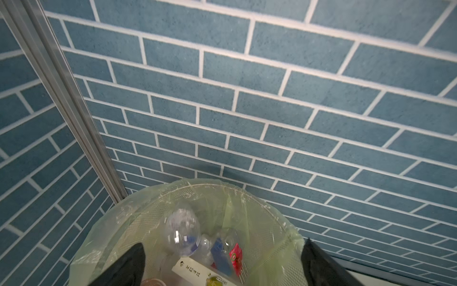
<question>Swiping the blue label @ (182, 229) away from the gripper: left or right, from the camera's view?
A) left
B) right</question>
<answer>A) left</answer>
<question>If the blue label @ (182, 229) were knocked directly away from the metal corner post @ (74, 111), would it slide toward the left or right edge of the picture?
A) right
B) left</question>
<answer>A) right</answer>
